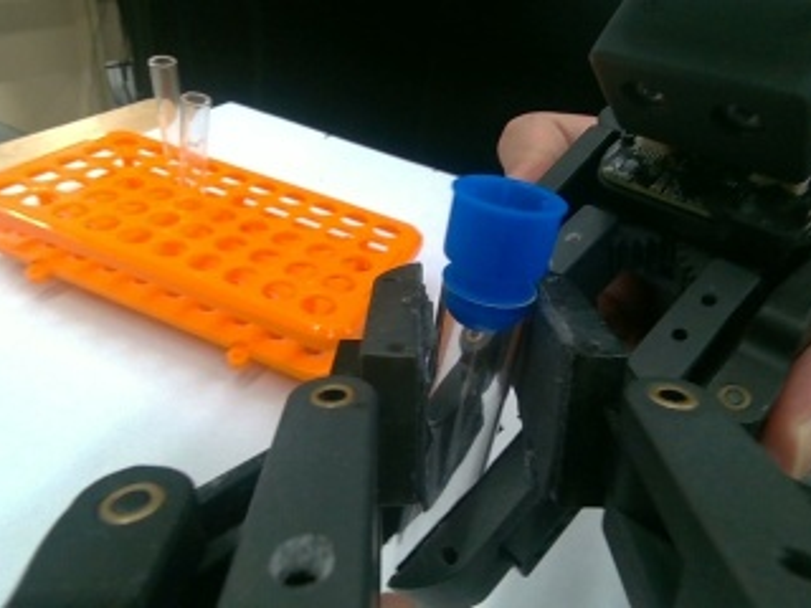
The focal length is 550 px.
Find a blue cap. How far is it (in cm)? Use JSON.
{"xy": [505, 219], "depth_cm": 8.0}
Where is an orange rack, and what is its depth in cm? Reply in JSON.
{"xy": [234, 254], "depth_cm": 29.8}
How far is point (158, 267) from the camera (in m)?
0.282
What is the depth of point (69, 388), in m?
0.272
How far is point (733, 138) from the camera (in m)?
0.101
